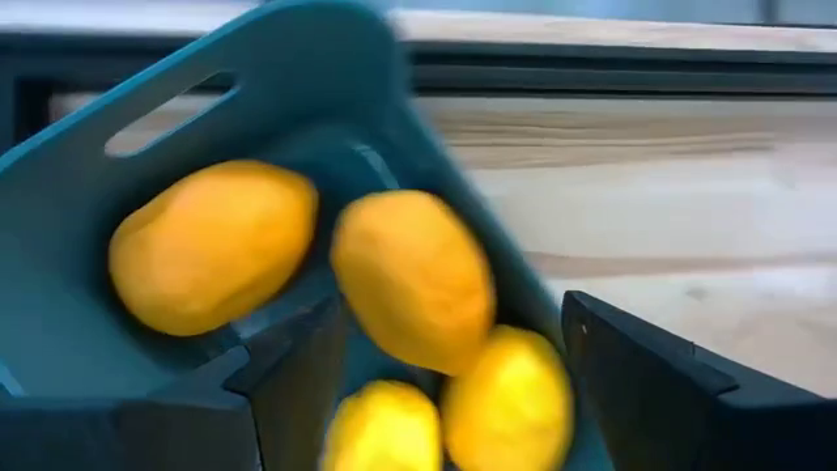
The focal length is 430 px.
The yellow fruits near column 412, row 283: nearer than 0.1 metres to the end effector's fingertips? yes
